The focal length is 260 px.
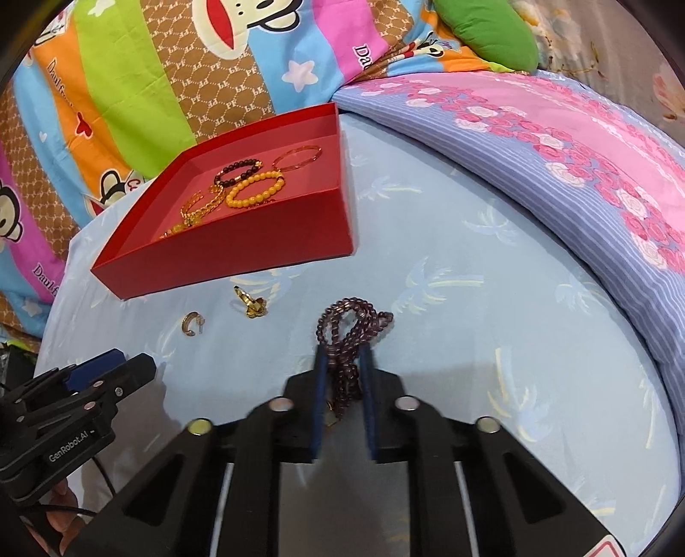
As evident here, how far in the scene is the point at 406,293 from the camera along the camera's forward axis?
14.6cm

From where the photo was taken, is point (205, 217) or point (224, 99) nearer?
point (205, 217)

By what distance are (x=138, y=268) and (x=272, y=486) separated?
197 mm

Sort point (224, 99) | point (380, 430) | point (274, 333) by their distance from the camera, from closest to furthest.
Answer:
point (380, 430) < point (274, 333) < point (224, 99)

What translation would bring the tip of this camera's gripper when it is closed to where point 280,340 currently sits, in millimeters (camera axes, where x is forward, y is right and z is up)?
(14, -36, 7)

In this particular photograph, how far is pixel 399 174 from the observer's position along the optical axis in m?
0.224

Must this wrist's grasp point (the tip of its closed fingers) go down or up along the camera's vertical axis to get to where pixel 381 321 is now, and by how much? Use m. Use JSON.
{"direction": "up", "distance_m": 0.020}

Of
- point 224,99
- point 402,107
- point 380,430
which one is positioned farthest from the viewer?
point 224,99

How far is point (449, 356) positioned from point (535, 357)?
0.048 m

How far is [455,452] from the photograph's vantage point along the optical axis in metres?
0.063

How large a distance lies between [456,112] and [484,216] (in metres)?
0.153

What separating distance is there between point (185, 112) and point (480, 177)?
1.429 ft

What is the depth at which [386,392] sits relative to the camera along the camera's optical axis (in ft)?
0.286

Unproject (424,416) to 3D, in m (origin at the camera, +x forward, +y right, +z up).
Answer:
(0.071, 0.024, -0.039)

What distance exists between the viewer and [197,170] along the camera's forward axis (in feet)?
1.088

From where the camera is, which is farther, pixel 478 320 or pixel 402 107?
pixel 402 107

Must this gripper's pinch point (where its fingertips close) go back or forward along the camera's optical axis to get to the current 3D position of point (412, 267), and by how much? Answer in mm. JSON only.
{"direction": "forward", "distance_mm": 28}

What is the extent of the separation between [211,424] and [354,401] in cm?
6.8

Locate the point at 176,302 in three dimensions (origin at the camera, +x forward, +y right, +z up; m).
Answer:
(0.179, -0.132, -0.011)

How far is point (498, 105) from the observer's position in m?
0.239

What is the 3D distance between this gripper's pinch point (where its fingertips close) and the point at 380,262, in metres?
0.066

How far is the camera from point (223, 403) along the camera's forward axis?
12.5 centimetres

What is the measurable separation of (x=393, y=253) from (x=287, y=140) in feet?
0.838

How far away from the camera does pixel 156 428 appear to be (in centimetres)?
11.8

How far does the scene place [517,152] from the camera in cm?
16.3

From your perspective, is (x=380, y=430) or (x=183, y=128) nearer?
(x=380, y=430)

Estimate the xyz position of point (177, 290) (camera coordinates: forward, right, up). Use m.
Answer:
(0.186, -0.136, -0.002)
